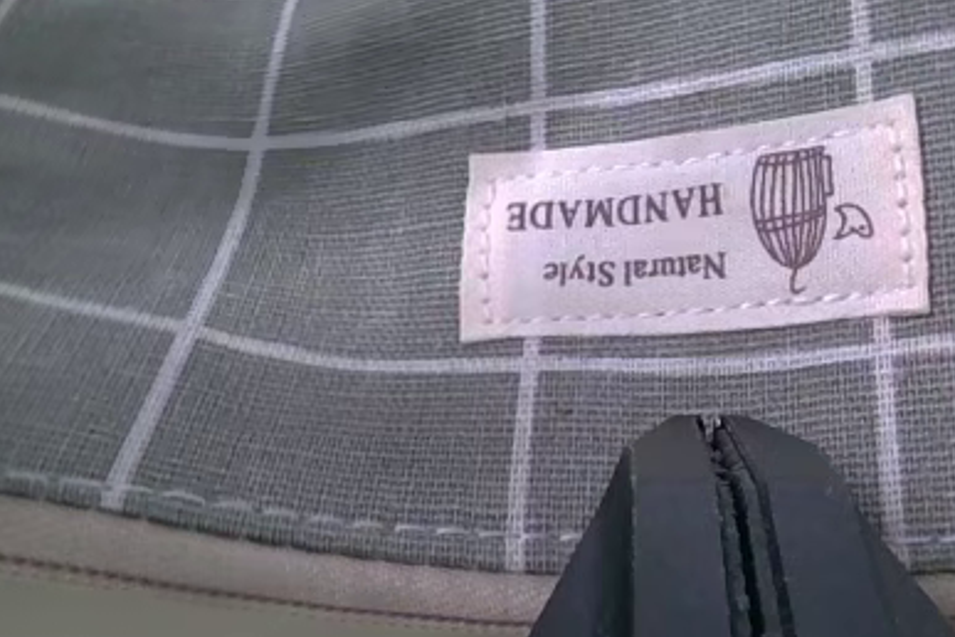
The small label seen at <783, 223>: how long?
Somewhere around 5.1 centimetres.
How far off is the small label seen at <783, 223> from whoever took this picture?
It's roughly 10.4 centimetres from the lens.
